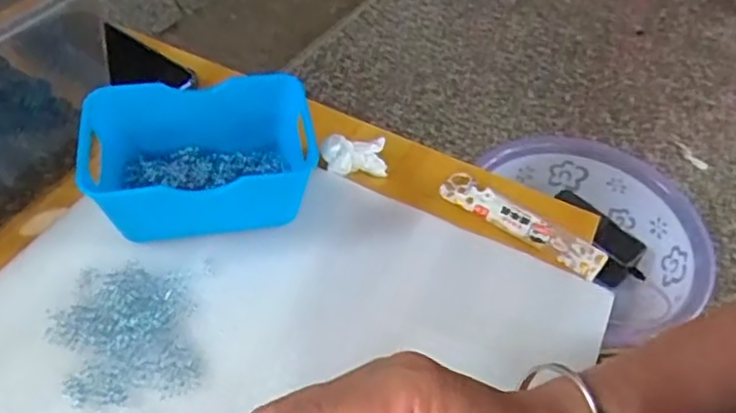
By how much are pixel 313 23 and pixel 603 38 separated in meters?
0.66

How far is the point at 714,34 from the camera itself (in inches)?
58.53

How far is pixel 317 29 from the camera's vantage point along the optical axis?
4.989 ft

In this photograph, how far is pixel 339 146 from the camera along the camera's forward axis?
1.690ft

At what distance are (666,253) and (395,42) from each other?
830mm

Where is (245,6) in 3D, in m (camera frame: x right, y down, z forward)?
(-0.279, -0.454, 1.468)

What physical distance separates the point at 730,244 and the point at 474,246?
864mm

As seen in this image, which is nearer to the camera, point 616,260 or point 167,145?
point 167,145

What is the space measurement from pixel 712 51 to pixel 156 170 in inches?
55.06

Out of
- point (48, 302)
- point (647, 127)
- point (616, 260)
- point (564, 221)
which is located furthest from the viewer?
point (647, 127)

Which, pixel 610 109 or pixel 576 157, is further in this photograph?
pixel 610 109

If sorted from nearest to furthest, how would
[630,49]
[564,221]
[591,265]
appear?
[591,265], [564,221], [630,49]

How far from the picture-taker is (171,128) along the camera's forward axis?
1.573 ft

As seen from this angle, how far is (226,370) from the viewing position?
397mm

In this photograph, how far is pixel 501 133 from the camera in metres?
1.30

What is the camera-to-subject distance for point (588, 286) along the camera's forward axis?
461mm

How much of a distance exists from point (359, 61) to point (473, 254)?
1.04m

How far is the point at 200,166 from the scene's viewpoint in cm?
48.3

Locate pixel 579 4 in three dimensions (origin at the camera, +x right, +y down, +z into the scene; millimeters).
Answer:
(496, -473, 1514)

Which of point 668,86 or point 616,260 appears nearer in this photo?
point 616,260

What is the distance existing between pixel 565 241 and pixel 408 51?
1.03 m

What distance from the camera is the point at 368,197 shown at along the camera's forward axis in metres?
0.50

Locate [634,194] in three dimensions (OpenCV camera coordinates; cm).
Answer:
(34.2, -1.6, 82.9)
